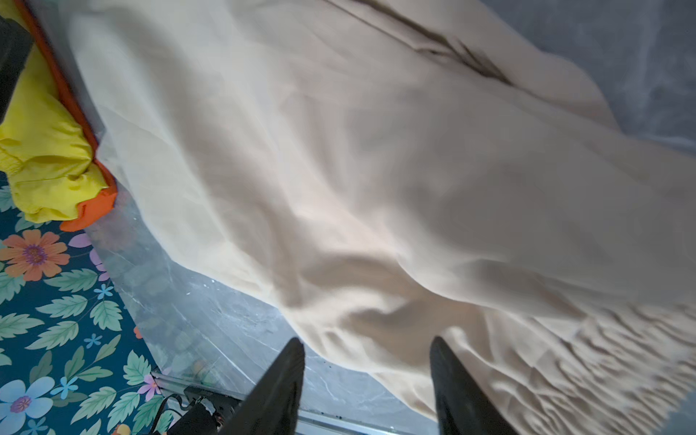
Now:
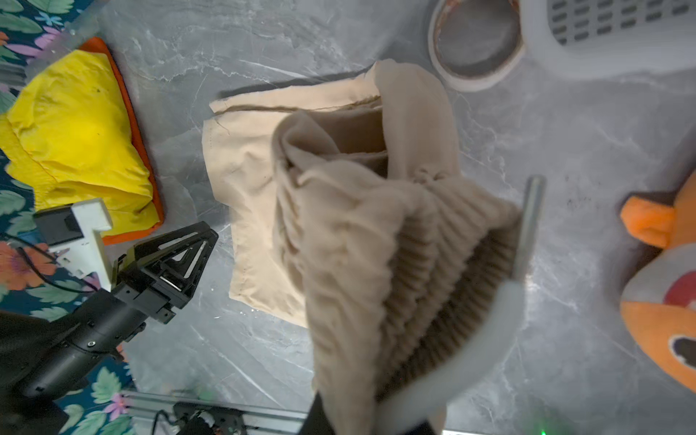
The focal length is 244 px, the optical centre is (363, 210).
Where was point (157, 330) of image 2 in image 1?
[153, 311]
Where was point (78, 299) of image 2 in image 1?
[97, 287]
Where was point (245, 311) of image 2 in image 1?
[207, 283]
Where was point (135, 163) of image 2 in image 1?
[60, 118]
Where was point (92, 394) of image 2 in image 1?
[125, 376]
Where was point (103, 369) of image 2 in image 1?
[132, 352]
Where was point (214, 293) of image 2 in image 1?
[178, 266]
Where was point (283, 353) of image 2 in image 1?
[254, 332]
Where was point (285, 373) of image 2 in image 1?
[263, 357]
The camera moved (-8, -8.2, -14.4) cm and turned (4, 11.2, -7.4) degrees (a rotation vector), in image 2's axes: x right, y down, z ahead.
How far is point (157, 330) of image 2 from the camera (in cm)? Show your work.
Same point in image 1: (153, 311)
Lens distortion: small, but non-square pixels can throw off triangulation
Depth by eye ≈ 52.1 cm
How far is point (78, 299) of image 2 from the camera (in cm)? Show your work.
Same point in image 1: (97, 287)
Lens distortion: small
Without the rotation = (97, 287) rotated by (-4, -11.2, 7.4) degrees = (-61, 283)
Parallax in x = -61 - 78 = -139 px
Pixels from centre = -61 - 363 = -424 px
Depth = (focal length * move right - pixels from centre * move ahead) / parallax = (244 * (-8) - (-424) * (-14.4)) / (-139) = (-1952 - 6105.6) / (-139) = -8057.6 / (-139) = 58.0 cm
